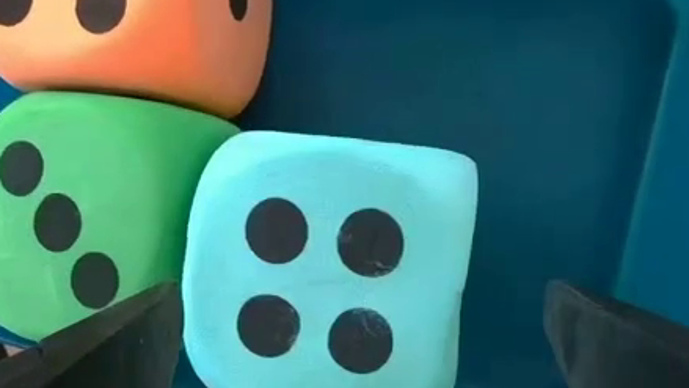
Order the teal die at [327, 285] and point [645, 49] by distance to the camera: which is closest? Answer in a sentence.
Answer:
That would be the teal die at [327, 285].
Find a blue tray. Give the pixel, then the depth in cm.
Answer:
[568, 110], 20 cm
